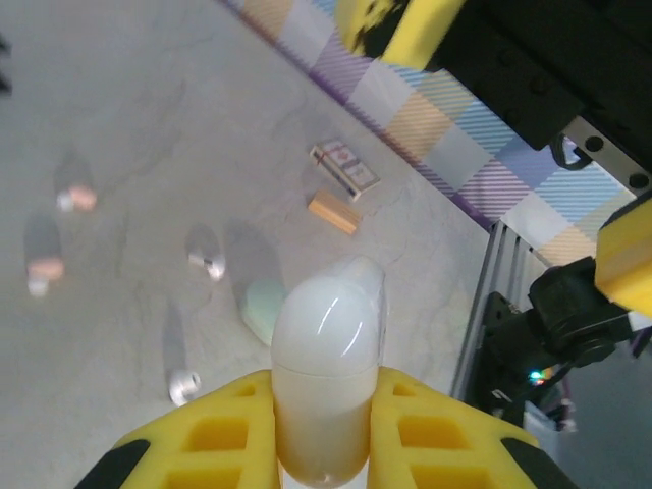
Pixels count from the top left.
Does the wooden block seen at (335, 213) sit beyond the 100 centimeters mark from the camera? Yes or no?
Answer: no
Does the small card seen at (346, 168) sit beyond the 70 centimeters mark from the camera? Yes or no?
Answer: no
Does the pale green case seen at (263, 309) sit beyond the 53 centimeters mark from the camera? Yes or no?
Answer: no
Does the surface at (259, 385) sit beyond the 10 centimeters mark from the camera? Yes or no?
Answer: no
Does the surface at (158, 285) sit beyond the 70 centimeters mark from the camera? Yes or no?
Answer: no
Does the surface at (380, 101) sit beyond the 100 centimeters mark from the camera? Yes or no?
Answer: no
